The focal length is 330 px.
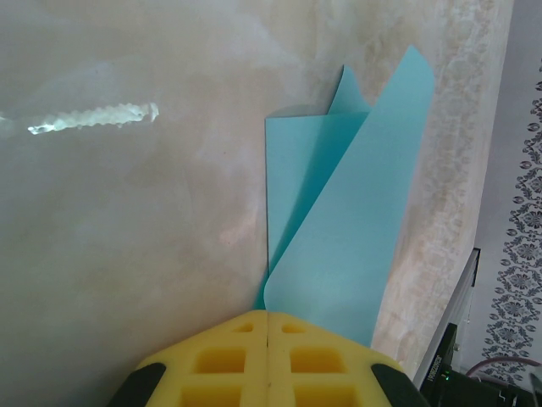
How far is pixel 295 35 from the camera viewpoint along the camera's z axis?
8.8 cm

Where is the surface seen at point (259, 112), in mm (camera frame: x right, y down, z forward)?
(-1, -23, 83)

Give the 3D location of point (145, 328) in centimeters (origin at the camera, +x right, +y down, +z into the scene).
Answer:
(-2.5, 2.5, 6.8)

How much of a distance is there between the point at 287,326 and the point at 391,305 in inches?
5.92

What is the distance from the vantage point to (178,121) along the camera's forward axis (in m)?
0.065

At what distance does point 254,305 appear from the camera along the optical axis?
0.313ft

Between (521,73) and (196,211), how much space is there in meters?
0.606

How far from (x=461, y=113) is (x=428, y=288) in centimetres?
15.2

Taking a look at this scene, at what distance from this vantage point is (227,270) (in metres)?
0.084

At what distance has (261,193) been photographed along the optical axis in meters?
0.089

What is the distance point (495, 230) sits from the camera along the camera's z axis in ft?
1.902

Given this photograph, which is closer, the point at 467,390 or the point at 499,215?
the point at 467,390

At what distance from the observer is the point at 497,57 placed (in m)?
0.382

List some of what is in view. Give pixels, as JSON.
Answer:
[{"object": "sheet", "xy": [339, 229]}]

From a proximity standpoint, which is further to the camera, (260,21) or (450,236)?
(450,236)

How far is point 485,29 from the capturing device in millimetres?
297

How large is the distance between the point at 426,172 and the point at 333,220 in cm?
14.0

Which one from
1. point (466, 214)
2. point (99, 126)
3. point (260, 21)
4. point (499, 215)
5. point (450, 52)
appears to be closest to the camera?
point (99, 126)
